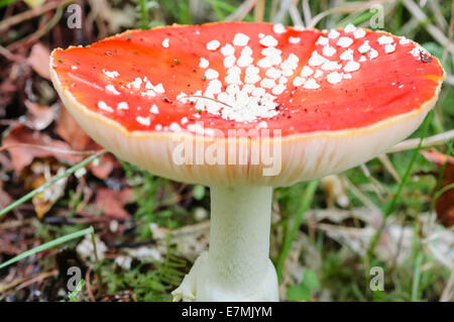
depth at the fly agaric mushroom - 22.9 centimetres
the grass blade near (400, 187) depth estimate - 25.4 centimetres
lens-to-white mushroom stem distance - 22.6 centimetres
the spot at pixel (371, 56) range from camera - 22.7 centimetres
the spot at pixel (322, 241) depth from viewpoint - 31.5 centimetres
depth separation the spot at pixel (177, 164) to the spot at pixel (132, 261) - 9.4 centimetres
